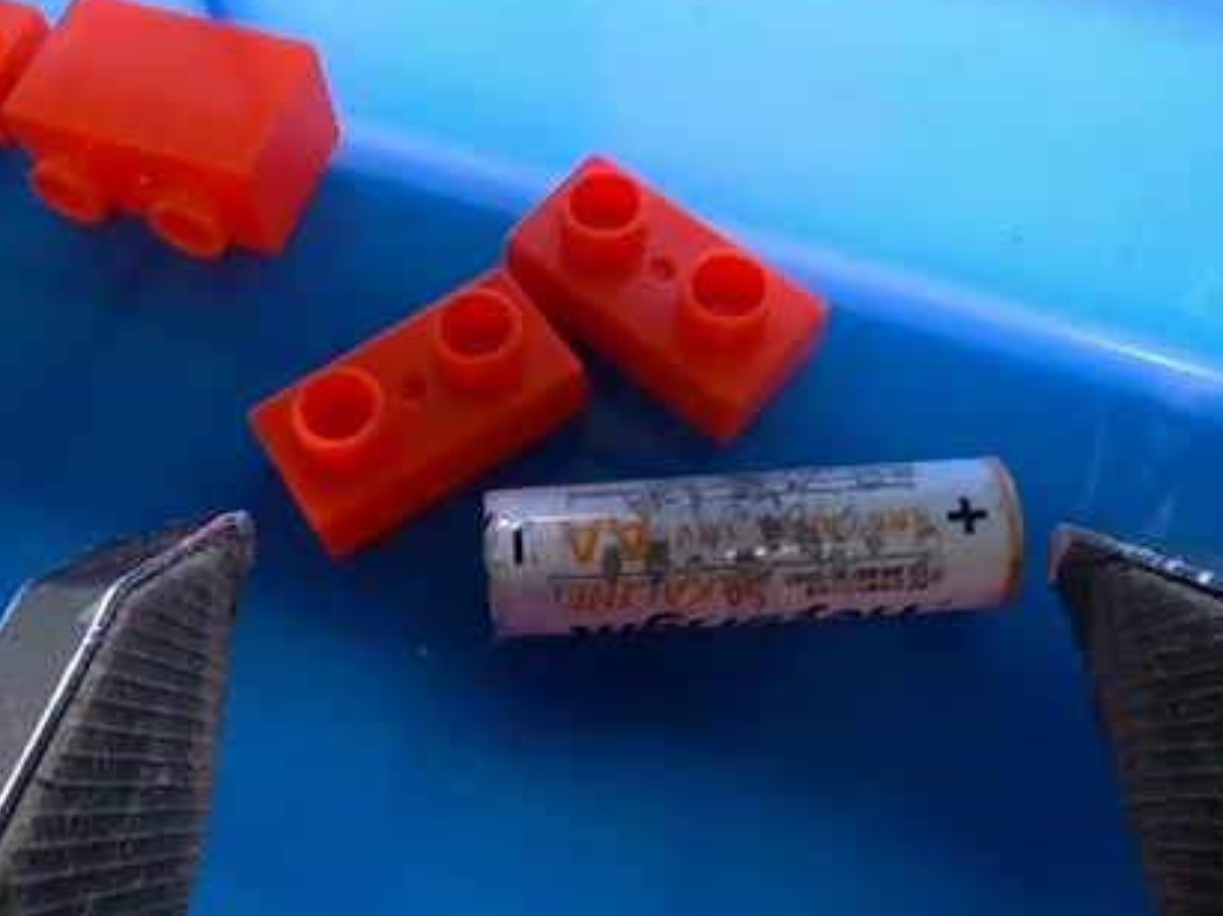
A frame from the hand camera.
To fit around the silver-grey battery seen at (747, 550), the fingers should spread 14mm.
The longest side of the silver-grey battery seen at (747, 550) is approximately 51mm.
